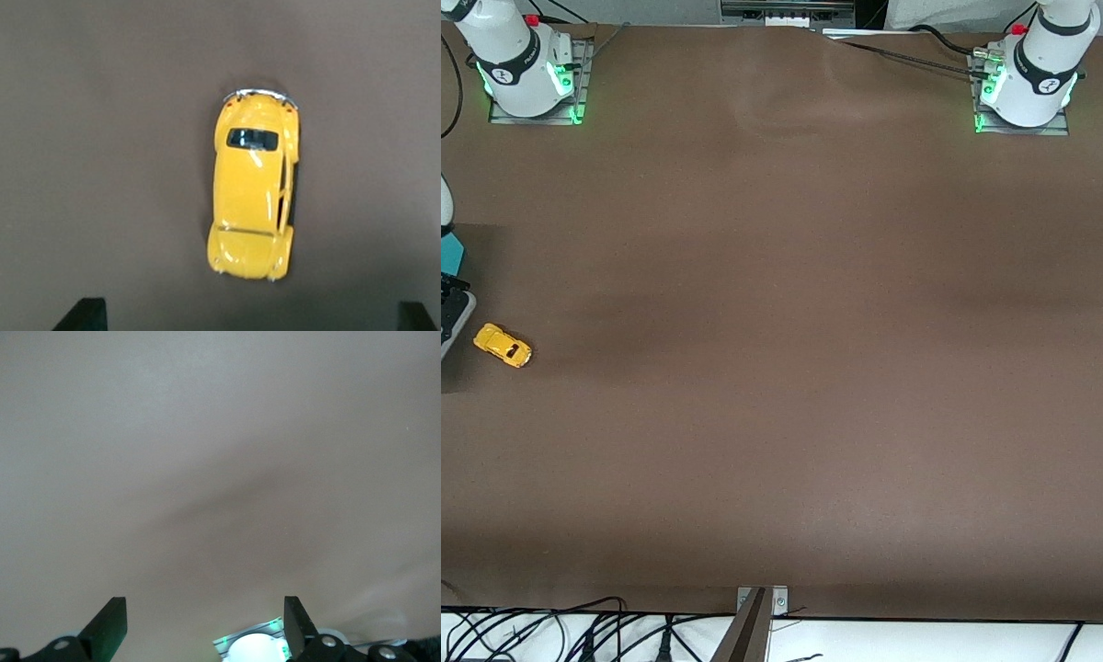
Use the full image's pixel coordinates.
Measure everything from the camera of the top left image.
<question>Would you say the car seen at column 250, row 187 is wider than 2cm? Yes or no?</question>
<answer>Yes.</answer>
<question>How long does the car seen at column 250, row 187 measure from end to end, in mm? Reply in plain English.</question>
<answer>The estimate for the length of the car seen at column 250, row 187 is 103mm.</answer>
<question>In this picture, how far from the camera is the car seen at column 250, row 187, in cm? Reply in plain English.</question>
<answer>The camera is separated from the car seen at column 250, row 187 by 25.5cm.</answer>
